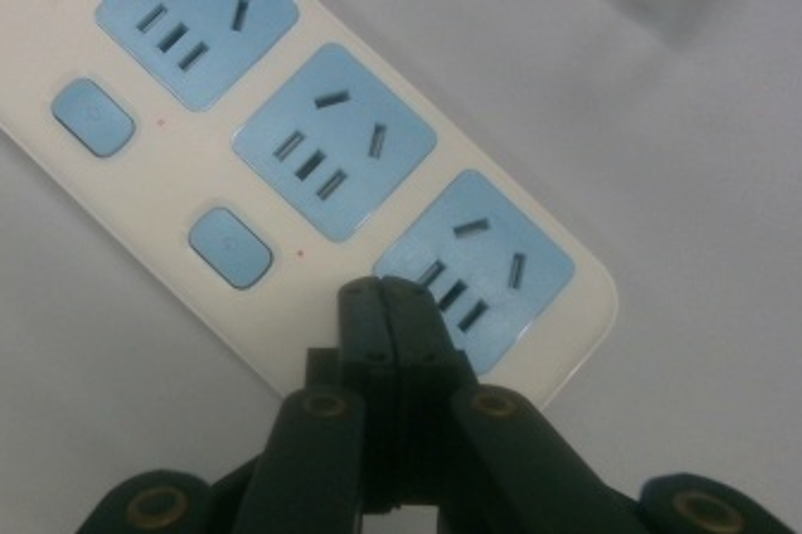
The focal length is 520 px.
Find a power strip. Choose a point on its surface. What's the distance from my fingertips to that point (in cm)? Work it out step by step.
Where the fingertips would meet: pixel (374, 316), depth ≈ 11.2 cm
Power strip: pixel (216, 118), depth ≈ 11.4 cm
Ahead = object depth - fingertip depth = 11.4 - 11.2 = 0.2 cm
Right of the fingertips ≈ -3.5 cm
Down from the fingertips ≈ -4.3 cm
Distance = √(ahead² + right² + down²) = √(0.2² + (-3.5)² + (-4.3)²) = 5.5 cm
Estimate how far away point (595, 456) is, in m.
0.144
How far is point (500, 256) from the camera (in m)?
0.115
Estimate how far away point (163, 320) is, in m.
0.140
